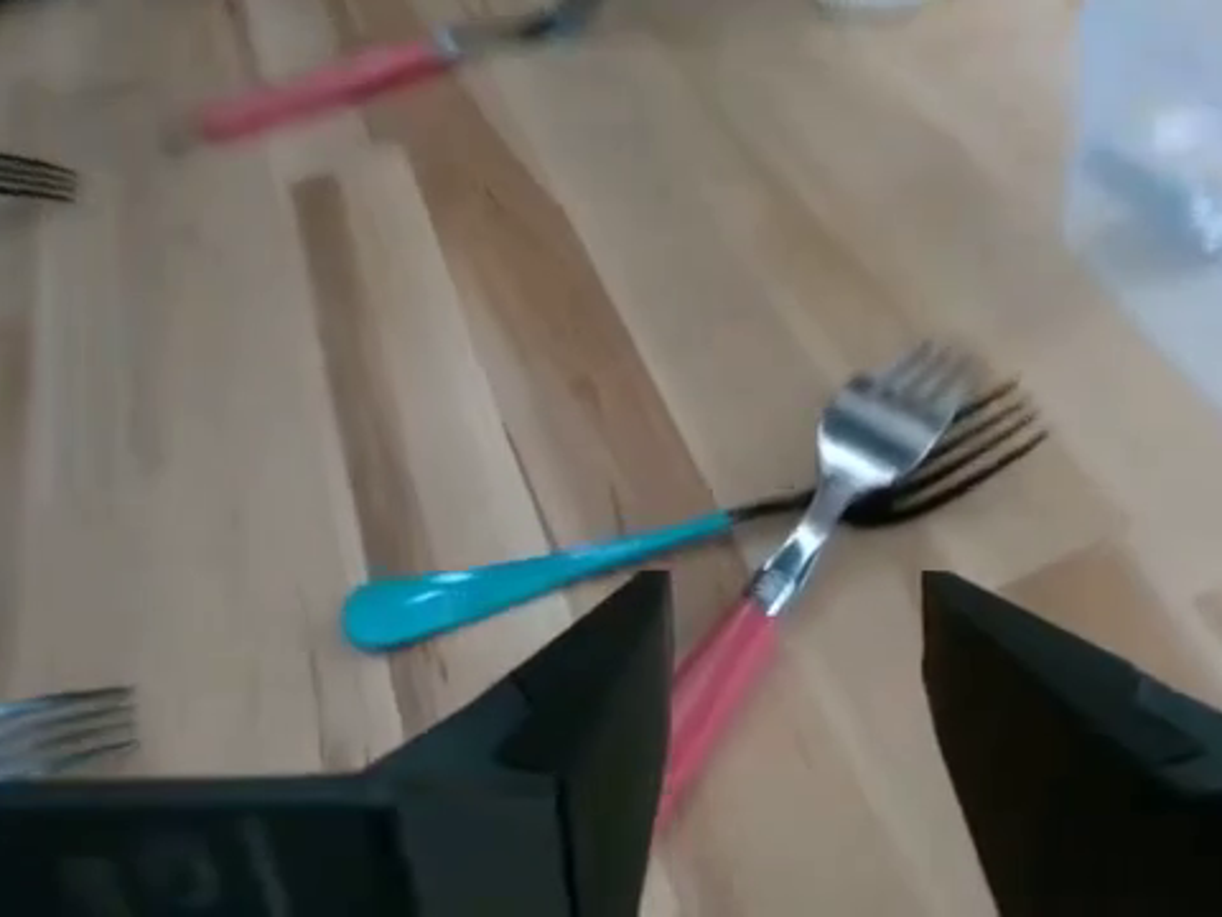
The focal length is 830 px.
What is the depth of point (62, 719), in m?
0.190
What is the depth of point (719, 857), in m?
0.169
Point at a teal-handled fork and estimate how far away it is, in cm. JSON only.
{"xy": [403, 610], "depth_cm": 20.1}
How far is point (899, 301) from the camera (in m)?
0.248
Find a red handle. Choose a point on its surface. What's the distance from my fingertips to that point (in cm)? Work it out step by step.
Where the fingertips would meet: at (807, 602), depth ≈ 10.9 cm
Red handle: at (393, 64), depth ≈ 33.5 cm
Forward = object depth − fingertip depth = 33.5 − 10.9 = 22.6 cm
Right of the fingertips ≈ -14.7 cm
Down from the fingertips ≈ -18.0 cm
Distance = √(forward² + right² + down²) = √(22.6² + (-14.7)² + (-18.0)²) = 32.4 cm
